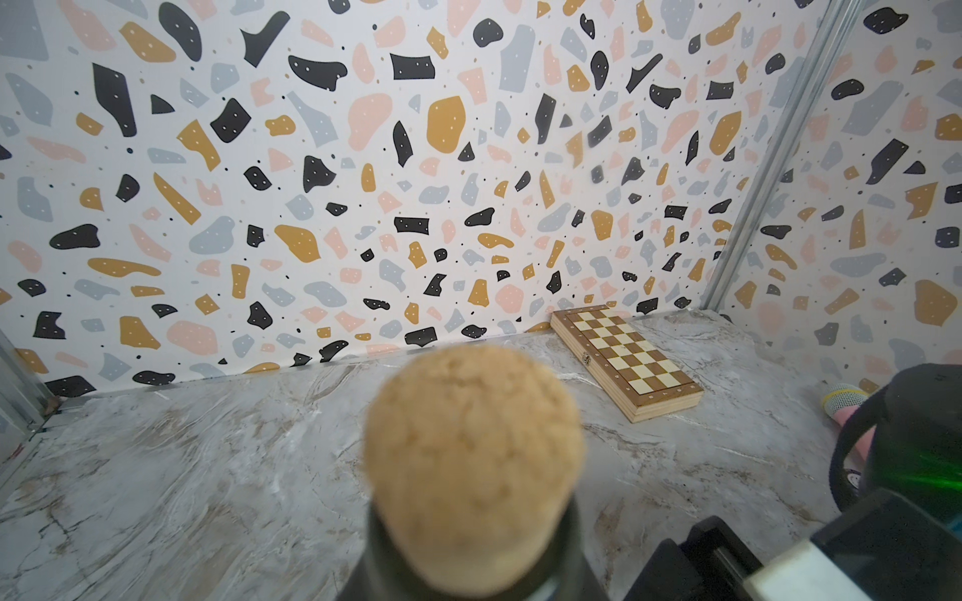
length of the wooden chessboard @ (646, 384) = 9.6 inches
